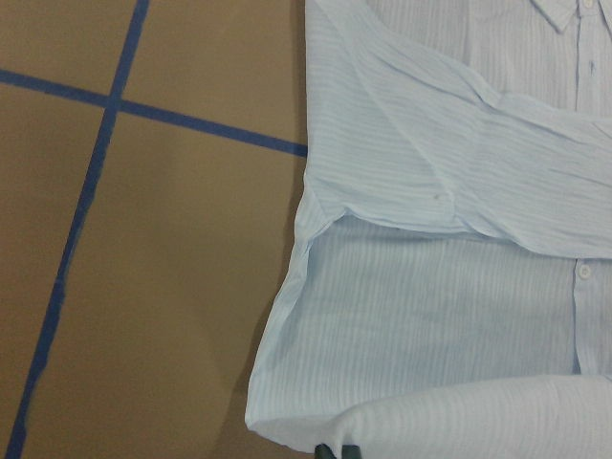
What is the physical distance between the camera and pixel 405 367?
34.3 centimetres

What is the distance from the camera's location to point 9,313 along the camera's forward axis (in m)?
0.30

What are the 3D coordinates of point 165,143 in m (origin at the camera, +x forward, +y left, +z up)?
(0.337, 0.106, 0.067)

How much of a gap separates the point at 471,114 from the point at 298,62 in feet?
0.51

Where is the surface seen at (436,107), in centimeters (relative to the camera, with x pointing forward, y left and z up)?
(37.7, -11.0, 10.6)

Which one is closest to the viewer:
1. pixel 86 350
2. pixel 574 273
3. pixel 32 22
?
pixel 86 350

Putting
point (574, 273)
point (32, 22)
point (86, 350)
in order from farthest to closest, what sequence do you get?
point (574, 273) > point (32, 22) > point (86, 350)

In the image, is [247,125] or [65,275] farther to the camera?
[247,125]

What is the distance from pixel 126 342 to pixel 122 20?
24.5 centimetres

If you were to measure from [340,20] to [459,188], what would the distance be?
16.8cm

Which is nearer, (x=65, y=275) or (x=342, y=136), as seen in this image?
(x=65, y=275)

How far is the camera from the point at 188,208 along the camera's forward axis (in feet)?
1.09

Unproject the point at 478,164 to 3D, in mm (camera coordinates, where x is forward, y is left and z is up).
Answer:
(375, -145, 57)

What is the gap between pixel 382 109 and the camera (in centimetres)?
36.8

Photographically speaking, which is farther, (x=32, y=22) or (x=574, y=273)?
(x=574, y=273)

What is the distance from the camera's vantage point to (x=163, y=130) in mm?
337

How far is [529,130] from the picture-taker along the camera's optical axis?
1.276 feet

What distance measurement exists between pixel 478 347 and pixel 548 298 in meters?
0.07

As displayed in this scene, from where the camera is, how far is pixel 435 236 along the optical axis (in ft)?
1.18

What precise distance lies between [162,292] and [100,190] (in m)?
0.09

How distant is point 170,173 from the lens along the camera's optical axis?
0.33 metres

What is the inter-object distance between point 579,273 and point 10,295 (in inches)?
17.30

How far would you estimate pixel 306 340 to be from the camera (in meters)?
0.33
